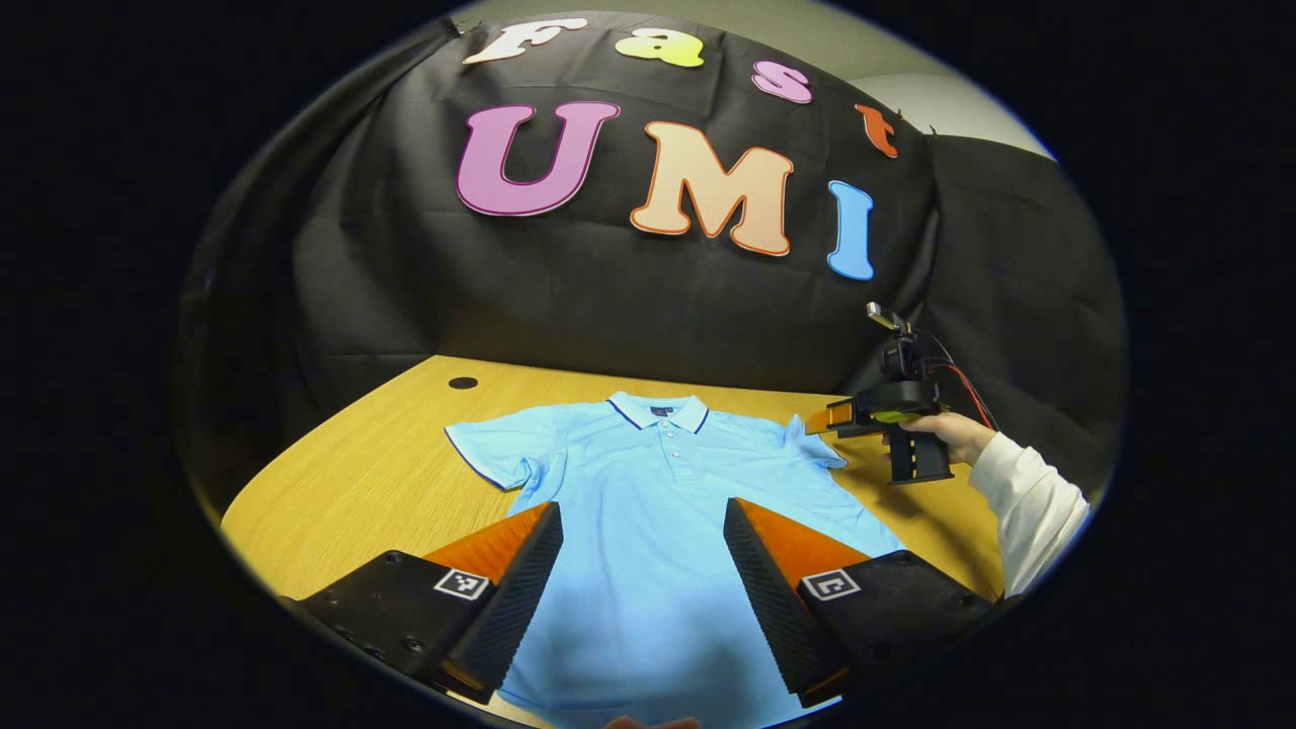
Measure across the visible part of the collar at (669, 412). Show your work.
True span ~ 13.8 cm
Edges: (618, 410), (707, 415)
Span in the image = sqrt((707 - 618)**2 + (415 - 410)**2) = 89 px
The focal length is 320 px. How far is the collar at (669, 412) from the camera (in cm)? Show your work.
Distance = focal length * true span / span in the image = 320 * 13.8 / 89 = 49.6 cm
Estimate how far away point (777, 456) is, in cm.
39.6
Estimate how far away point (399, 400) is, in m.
0.373
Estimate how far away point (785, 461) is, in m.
0.381
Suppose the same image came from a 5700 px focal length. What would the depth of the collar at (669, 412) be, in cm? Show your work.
Distance = focal length * true span / span in the image = 5700 * 13.8 / 89 = 883.8 cm
